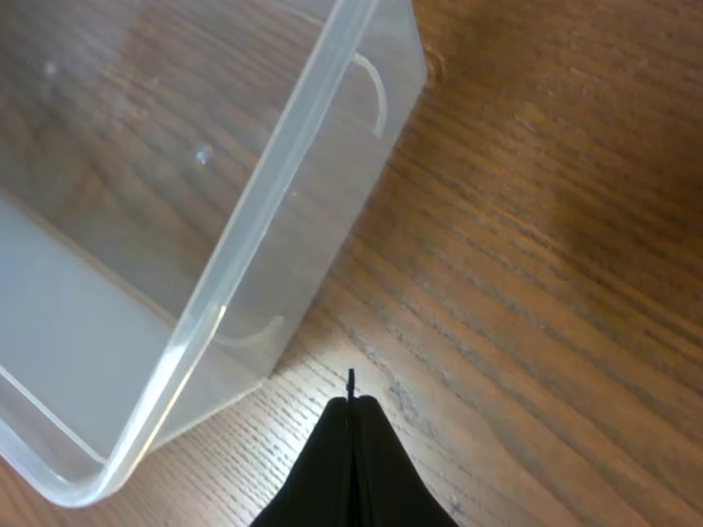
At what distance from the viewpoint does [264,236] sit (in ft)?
0.370

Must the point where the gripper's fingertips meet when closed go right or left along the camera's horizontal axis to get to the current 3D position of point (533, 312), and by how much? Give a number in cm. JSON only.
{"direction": "right", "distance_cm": 7.0}

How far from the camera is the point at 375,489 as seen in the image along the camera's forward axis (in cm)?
6.2

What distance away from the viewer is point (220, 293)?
0.113m

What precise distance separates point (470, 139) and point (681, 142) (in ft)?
0.242

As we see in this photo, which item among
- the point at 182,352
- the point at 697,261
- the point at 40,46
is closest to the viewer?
the point at 182,352

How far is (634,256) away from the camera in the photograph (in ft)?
0.561

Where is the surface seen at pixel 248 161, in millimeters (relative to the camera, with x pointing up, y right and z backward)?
(48, -49, -225)

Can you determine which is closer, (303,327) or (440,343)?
(440,343)

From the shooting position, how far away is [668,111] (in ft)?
0.555

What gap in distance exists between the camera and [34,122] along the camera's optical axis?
0.898 ft

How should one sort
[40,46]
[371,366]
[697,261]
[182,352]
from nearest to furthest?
[182,352] → [697,261] → [371,366] → [40,46]

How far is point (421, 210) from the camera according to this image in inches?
7.77

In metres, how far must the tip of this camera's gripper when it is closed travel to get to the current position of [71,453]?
0.092

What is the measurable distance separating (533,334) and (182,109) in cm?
19.6

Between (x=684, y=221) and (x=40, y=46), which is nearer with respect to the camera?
(x=684, y=221)

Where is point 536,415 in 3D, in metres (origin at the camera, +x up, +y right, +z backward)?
(-0.058, 0.070, -0.180)

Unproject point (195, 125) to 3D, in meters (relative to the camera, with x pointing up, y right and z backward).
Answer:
(0.069, -0.078, -0.236)

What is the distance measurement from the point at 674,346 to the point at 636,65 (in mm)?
103

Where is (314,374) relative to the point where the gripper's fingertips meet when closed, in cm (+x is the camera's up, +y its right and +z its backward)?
(-1.5, -1.6, -11.6)

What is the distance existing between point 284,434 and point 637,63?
0.678 feet

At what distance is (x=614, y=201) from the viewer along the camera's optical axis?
0.571ft

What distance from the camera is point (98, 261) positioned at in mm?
254

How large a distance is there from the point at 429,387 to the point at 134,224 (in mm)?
170

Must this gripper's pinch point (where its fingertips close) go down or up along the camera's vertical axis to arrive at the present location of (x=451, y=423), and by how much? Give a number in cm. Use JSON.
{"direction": "down", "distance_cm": 3.0}

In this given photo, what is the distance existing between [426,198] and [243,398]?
0.407 feet

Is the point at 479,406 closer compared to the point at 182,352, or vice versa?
the point at 182,352
